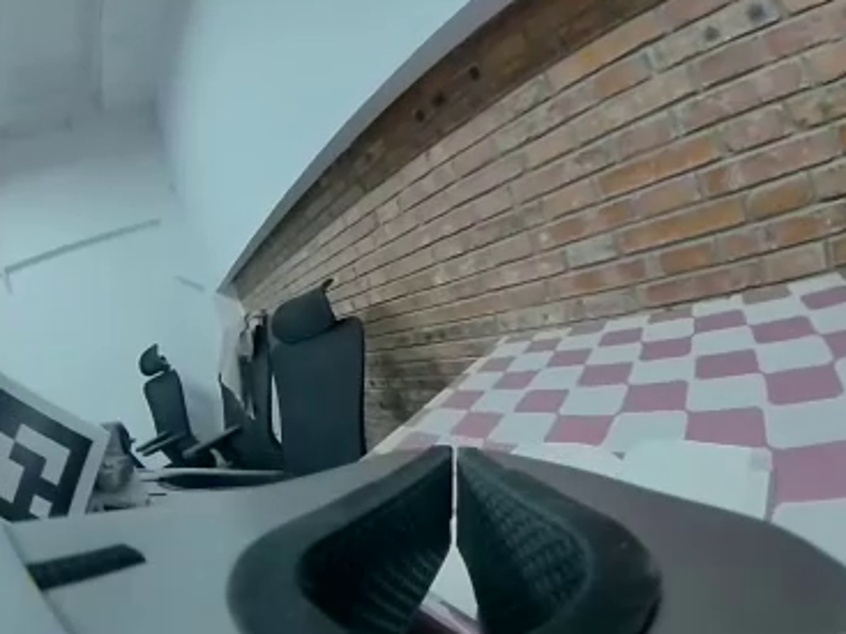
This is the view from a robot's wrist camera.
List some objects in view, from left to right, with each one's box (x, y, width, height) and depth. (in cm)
- black office chair: [136, 346, 97, 122]; 175.3 cm
- black office chair: [270, 281, 97, 194]; 107.2 cm

